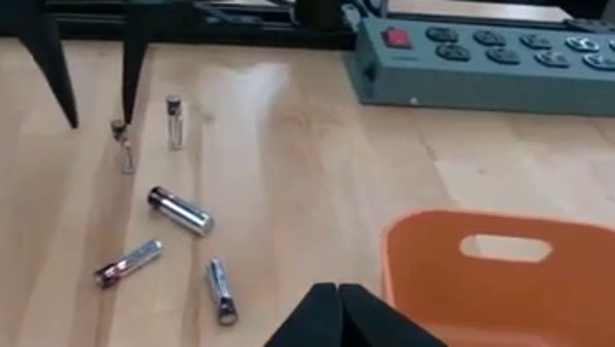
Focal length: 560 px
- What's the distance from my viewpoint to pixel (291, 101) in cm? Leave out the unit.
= 51.7
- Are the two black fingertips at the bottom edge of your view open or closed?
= They look closed, with their tips together.
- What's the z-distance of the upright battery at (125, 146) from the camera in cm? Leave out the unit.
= 40.2
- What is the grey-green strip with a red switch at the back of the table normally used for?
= Supplying power to plugged-in devices
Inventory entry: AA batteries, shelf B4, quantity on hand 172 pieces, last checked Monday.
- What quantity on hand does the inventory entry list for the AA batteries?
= 172 pieces
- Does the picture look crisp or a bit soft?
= A bit soft
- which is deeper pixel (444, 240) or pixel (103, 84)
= pixel (103, 84)
